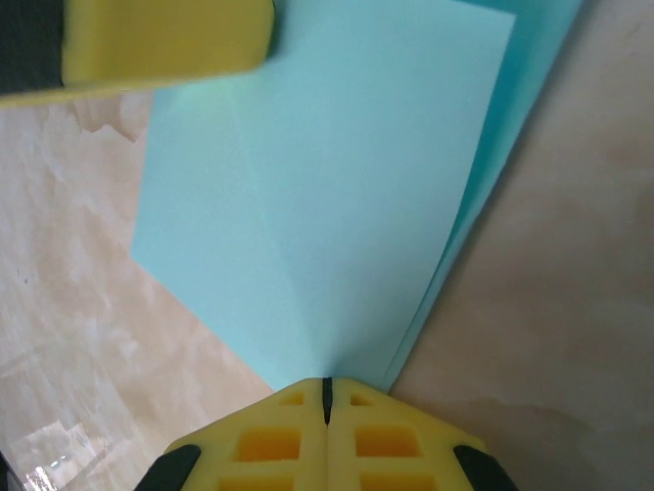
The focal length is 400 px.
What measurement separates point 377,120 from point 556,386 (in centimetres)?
5.6

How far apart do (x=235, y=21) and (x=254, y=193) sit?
38 mm

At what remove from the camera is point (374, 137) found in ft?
0.255

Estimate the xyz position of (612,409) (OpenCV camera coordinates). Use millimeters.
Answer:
(45, 25, 62)

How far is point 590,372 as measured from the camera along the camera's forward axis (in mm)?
63

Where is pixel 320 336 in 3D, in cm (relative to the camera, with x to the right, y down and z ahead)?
(-0.2, 2.0, 9.5)

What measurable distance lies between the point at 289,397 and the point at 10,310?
0.759 ft

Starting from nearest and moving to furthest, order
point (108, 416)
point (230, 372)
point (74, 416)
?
point (230, 372) → point (108, 416) → point (74, 416)

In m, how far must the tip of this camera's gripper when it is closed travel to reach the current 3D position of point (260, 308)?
0.030

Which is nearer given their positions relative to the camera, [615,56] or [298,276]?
[615,56]

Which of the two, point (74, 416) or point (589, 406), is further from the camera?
point (74, 416)

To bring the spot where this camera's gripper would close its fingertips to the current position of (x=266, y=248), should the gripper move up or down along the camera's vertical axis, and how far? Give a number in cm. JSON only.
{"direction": "up", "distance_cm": 3.6}

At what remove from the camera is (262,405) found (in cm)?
7.7

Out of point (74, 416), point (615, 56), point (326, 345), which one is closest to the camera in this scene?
point (615, 56)

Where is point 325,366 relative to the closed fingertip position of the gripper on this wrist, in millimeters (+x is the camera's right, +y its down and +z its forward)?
(-1, -8, 2)

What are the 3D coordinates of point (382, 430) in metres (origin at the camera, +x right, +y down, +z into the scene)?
(0.010, 0.032, 0.071)

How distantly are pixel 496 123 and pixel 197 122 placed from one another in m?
0.076

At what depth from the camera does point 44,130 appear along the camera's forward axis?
16.3cm

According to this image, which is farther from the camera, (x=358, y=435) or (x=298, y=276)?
(x=298, y=276)

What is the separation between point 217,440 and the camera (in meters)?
0.066

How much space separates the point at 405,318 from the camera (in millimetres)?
81

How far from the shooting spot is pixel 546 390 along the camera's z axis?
6.7 centimetres

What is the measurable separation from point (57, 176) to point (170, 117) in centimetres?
8.3

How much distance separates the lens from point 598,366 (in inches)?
2.45

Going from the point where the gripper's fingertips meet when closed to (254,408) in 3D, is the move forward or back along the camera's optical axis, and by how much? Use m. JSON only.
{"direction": "back", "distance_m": 0.017}

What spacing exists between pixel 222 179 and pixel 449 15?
6.5 centimetres

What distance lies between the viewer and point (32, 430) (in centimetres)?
24.7
